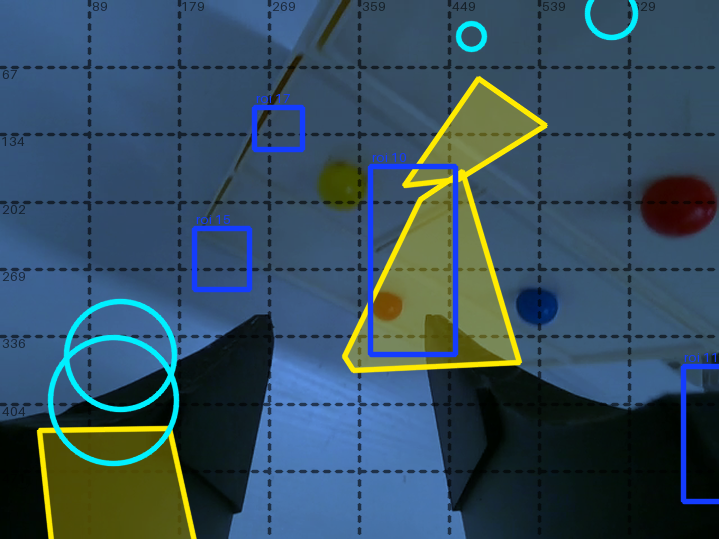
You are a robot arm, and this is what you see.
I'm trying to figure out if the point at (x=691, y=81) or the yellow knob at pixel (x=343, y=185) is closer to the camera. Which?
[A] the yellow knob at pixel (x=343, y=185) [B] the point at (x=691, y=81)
B
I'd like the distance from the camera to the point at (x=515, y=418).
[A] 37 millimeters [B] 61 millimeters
B
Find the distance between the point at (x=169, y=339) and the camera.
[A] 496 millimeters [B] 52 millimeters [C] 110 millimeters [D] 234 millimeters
D
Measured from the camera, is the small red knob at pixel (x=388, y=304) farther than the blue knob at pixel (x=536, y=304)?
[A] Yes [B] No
A
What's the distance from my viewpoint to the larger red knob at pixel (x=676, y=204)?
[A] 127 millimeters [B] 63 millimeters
A
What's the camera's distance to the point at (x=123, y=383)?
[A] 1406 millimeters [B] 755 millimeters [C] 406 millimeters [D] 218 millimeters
D
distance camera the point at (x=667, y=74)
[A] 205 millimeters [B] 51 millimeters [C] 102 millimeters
C
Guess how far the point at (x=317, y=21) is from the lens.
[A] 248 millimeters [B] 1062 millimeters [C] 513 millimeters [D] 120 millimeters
D
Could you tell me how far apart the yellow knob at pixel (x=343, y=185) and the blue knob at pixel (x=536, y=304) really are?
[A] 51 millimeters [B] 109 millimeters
B
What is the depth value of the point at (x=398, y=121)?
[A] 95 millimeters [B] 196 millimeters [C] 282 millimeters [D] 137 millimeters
D
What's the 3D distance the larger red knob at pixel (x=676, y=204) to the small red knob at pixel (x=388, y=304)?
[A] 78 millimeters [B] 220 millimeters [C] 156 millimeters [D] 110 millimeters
C
